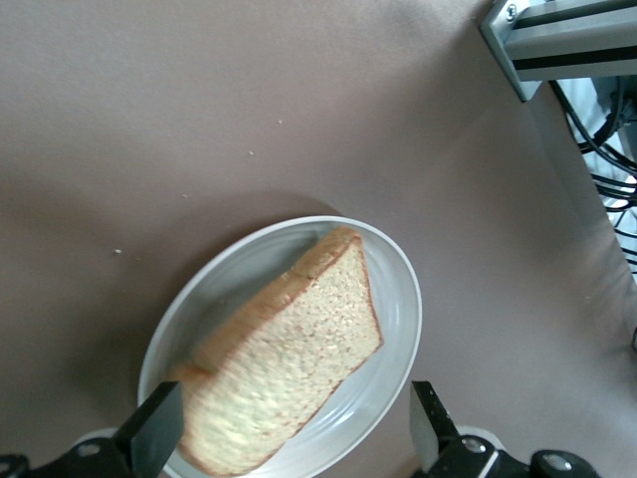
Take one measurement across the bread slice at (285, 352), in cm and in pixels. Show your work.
Real span ~ 13.1 cm
Edges: (180, 450), (367, 278)
Span in pixels = sqrt((367 - 180)**2 + (450 - 278)**2) = 254 px
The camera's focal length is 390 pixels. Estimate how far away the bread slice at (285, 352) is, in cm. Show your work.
Distance from the camera = focal length * real span / span in pixels = 390 * 13.1 / 254 = 20.1 cm
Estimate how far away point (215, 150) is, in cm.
21.1
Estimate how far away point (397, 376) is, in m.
0.311
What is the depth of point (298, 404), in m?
0.214
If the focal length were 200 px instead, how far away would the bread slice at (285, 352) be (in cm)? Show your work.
Distance from the camera = focal length * real span / span in pixels = 200 * 13.1 / 254 = 10.3 cm
